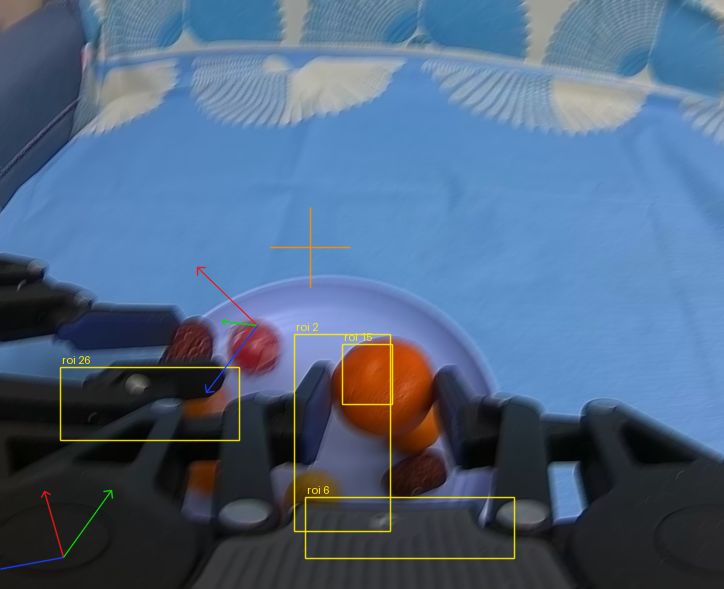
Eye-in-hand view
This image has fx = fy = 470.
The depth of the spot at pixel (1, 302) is 14 cm.
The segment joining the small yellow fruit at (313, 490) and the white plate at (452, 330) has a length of 12 cm.
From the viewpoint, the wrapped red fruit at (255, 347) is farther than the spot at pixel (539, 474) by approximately 20 cm.
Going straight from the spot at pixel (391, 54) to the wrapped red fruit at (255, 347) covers 43 cm.
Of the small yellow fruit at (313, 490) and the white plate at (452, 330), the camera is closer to the small yellow fruit.
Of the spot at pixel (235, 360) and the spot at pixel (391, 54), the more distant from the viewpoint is the spot at pixel (391, 54).
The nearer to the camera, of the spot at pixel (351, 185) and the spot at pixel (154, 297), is the spot at pixel (154, 297).
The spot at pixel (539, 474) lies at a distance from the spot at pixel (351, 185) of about 36 cm.
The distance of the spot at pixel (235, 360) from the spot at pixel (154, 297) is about 12 cm.
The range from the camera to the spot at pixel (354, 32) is 53 cm.
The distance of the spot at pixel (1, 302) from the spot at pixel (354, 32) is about 53 cm.
